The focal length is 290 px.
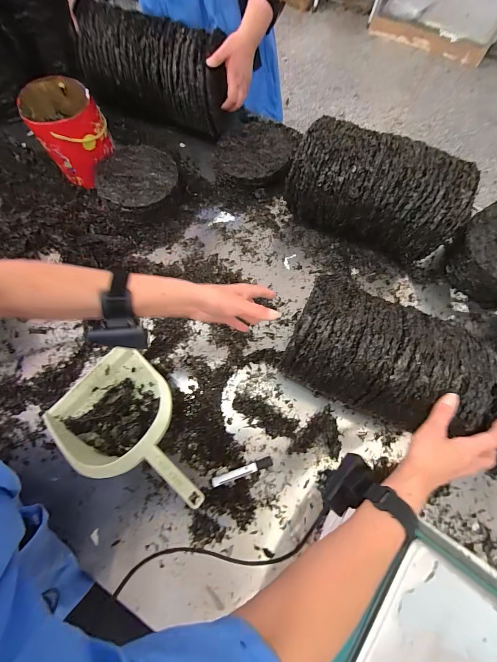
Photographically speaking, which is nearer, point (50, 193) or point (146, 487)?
point (146, 487)

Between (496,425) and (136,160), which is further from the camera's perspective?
(136,160)

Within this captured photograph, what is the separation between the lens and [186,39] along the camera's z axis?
0.725m

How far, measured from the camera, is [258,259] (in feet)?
2.451

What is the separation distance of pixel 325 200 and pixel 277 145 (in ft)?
0.999

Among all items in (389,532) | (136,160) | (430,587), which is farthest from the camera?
(136,160)

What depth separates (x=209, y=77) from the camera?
73.2cm

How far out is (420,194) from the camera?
57.0 centimetres

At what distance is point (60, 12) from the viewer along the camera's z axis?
0.867 m

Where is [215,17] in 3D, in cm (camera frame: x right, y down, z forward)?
(-9.6, -90.3, 82.0)

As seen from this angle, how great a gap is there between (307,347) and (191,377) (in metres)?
0.290

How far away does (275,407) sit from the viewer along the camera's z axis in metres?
0.616

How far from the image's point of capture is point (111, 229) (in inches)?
30.08

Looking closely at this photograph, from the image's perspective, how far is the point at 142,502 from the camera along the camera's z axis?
1.829ft

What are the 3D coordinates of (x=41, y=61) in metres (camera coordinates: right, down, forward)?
(-0.696, -0.904, 0.957)

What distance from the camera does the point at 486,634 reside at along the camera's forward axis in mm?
309

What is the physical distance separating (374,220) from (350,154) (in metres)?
0.146

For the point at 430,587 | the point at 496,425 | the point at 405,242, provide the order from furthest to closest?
the point at 405,242, the point at 496,425, the point at 430,587

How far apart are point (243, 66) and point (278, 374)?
79.9 cm

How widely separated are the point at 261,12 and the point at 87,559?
1240 mm

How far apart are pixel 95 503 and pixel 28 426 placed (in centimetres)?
22.1

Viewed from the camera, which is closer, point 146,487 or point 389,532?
point 389,532

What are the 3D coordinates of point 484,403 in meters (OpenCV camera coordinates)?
(0.354, 0.109, 0.429)
